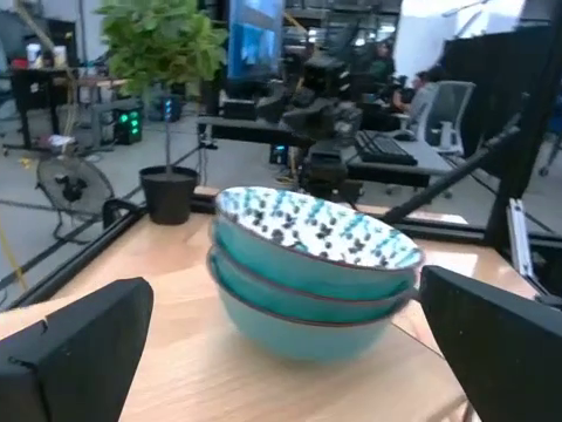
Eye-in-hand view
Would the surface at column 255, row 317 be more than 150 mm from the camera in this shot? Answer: yes
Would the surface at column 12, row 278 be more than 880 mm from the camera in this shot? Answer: yes
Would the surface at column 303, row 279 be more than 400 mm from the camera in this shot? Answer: no
